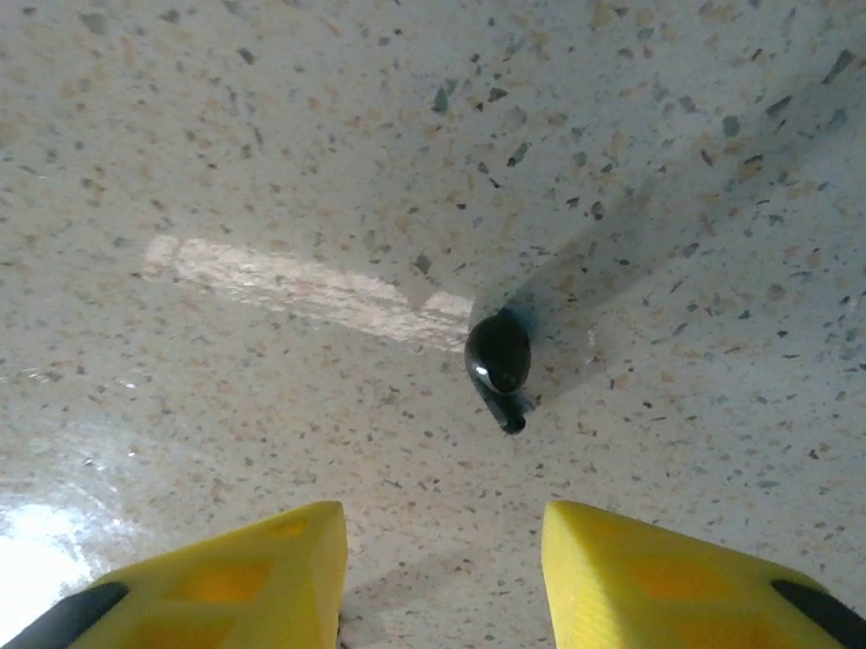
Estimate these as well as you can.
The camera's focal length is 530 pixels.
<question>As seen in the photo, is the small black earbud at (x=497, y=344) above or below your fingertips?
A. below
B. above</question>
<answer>B</answer>
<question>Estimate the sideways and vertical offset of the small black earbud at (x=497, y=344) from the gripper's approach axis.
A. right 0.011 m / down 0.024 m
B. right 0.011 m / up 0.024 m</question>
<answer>B</answer>
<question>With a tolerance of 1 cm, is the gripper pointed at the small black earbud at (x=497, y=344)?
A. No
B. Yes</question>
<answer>A</answer>
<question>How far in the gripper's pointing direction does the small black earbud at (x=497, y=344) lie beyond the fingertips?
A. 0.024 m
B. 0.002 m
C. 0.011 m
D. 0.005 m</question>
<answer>A</answer>
